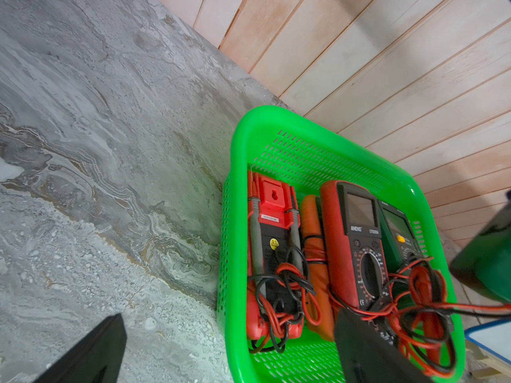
Q: Is the bright green perforated plastic basket at (281, 145) further left than the gripper is? Write 1 for yes and 0 for no.
A: 0
Q: Give the along-axis distance from the fingertip plane to the bright green perforated plastic basket at (281, 145). A rough figure will do.
A: approx. 0.20 meters
